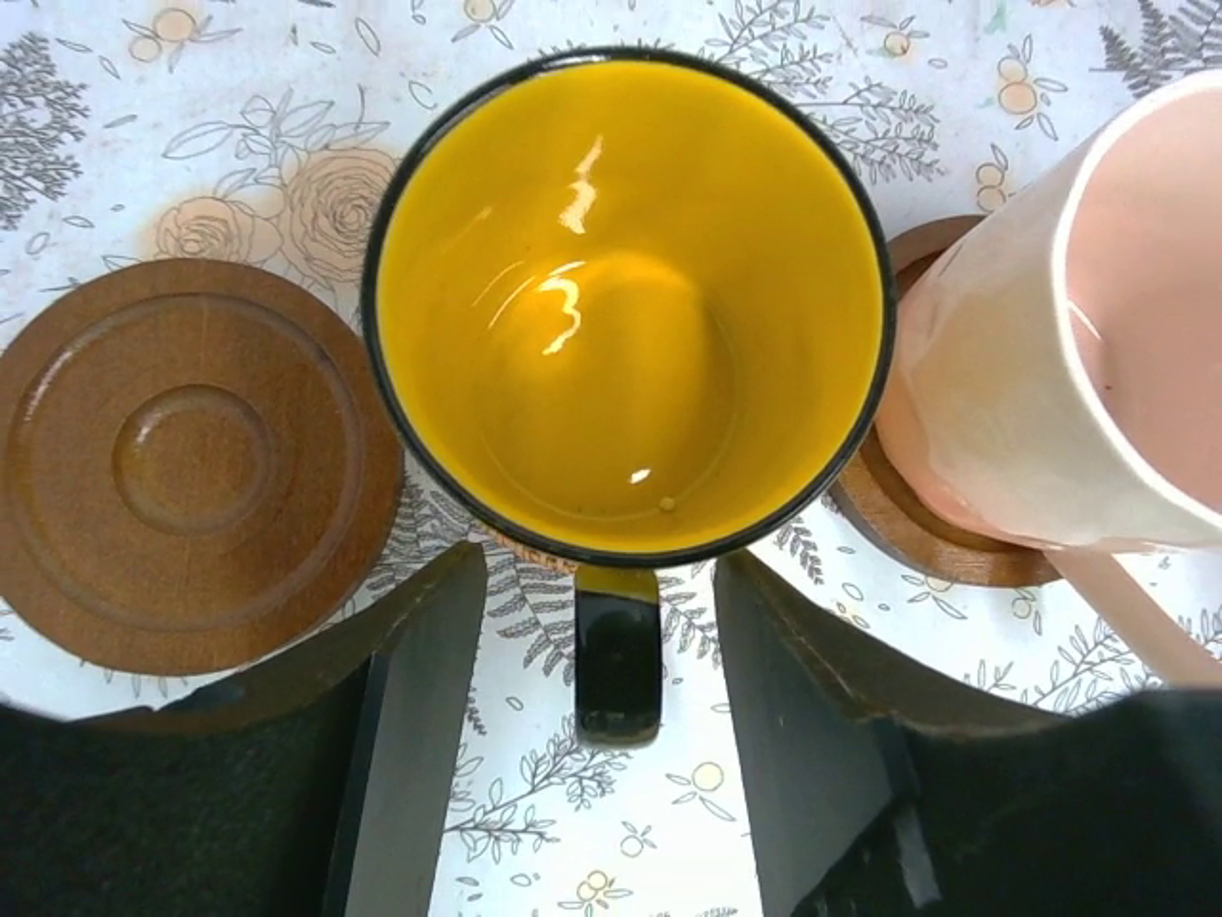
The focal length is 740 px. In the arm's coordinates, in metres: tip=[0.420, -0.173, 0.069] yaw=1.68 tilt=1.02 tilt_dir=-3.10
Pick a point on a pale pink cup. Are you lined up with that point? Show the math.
Pale pink cup: pixel (1051, 419)
Where the gripper would land if lowered vertically: (596, 561)
Gap right in the image ≈ 0.079 m
Gap up in the image ≈ 0.025 m
Image right, in the arm's axes = (cos(yaw), sin(yaw)) = (cos(1.68), sin(1.68)) = (-0.109, 0.994)
Image up, in the arm's axes = (-sin(yaw), cos(yaw)) = (-0.994, -0.109)
Move = gap right · image right + gap up · image up = 0.079 · (-0.109, 0.994) + 0.025 · (-0.994, -0.109) = (-0.033, 0.076) m
New position = tip + move = (0.420, -0.173) + (-0.033, 0.076) = (0.387, -0.097) m
Length of the move = √((-0.033)² + 0.076²) = 0.083 m
Lined up (within 0.02 m)? 0.083 ≥ 0.02, so no
